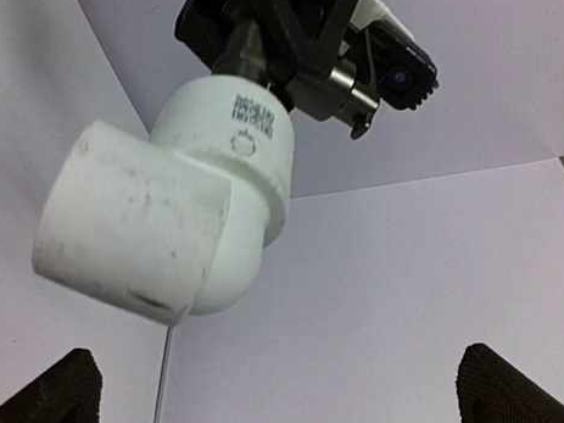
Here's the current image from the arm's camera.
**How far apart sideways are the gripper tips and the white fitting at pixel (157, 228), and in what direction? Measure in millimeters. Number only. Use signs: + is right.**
-23

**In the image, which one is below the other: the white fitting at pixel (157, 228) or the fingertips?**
the fingertips

